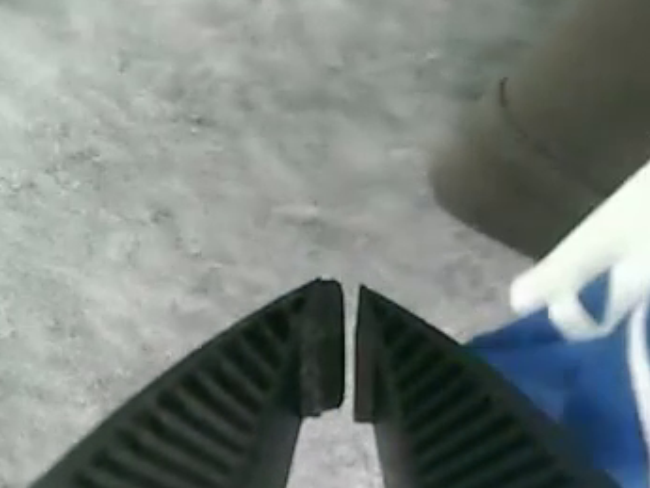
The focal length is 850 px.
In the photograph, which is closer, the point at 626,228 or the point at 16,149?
the point at 626,228

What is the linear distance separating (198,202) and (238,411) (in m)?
0.059

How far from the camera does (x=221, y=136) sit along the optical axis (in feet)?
0.476

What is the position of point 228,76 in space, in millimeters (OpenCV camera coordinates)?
(-15, -27, 136)

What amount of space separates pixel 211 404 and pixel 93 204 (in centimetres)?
7.0

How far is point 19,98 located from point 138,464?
0.267ft

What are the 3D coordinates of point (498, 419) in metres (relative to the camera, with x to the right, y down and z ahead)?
(0.021, 0.021, 0.102)

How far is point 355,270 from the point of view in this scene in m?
0.156

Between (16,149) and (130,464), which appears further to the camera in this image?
(16,149)

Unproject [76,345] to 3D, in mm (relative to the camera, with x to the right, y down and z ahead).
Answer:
(-52, 21, 189)

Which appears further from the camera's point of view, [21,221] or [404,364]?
[21,221]

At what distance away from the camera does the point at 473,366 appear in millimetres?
112

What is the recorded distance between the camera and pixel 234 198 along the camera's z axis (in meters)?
0.153

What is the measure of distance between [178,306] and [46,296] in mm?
29

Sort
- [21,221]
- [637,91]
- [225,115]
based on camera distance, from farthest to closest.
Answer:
[21,221] → [225,115] → [637,91]

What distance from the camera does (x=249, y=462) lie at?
9.9 cm

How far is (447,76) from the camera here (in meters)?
0.125

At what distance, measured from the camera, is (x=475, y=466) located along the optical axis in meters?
0.096

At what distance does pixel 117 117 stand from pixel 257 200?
0.028 m

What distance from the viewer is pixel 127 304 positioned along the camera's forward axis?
17.8 cm

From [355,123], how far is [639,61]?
5.3 cm

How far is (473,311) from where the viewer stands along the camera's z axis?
0.154 meters

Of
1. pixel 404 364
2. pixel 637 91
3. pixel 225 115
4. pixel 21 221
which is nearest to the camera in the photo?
pixel 637 91
